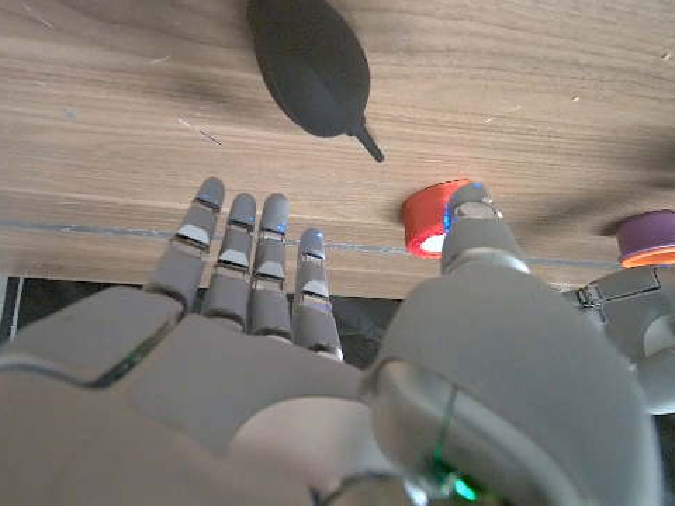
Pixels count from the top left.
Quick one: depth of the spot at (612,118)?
roughly 0.260 m
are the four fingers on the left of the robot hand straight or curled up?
they're stretched out pretty much straight.
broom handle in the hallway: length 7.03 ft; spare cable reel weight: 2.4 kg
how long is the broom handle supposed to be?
7.03 ft
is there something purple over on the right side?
yes, there is
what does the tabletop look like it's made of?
wood, or something wood-look
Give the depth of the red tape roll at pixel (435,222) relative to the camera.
roughly 0.320 m
